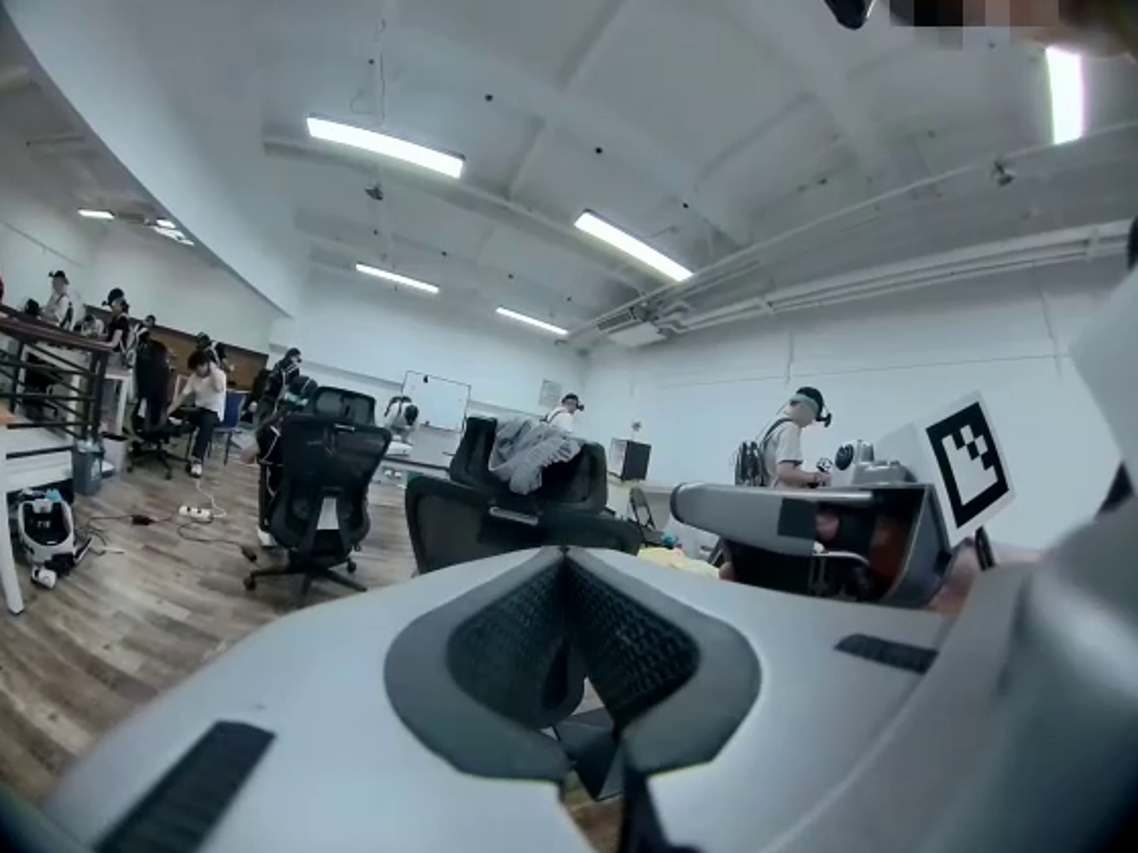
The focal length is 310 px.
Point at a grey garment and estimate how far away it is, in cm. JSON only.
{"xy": [528, 446], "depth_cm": 49.3}
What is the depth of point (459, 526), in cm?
60.6
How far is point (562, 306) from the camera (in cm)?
528.4
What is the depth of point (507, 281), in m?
4.89
